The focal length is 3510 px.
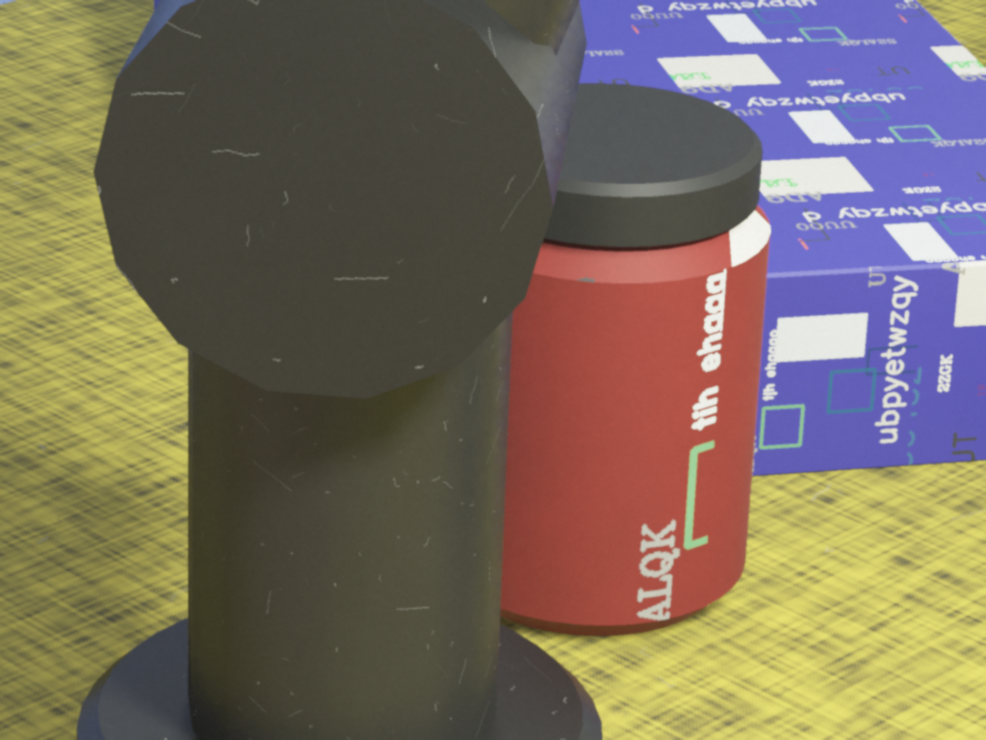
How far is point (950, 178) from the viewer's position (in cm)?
87.4

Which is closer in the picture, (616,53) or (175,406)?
(175,406)

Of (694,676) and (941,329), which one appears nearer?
(694,676)

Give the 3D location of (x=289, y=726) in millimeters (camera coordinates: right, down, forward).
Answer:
(-37, 64, 631)

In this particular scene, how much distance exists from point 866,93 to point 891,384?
122 mm

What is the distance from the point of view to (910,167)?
880 millimetres

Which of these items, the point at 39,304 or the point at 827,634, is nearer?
the point at 827,634

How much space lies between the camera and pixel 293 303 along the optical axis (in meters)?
0.58

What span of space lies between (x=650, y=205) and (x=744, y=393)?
5.6 centimetres

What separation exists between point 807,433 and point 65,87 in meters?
0.32

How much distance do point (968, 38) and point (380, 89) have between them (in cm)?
59.8

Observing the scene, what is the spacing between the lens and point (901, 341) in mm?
829

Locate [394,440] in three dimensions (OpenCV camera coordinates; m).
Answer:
(-0.017, 0.012, 0.608)

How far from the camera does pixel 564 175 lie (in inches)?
28.34

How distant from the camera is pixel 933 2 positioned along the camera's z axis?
3.828 ft

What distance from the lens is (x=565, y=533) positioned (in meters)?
0.74

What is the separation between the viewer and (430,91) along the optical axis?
56.5 centimetres
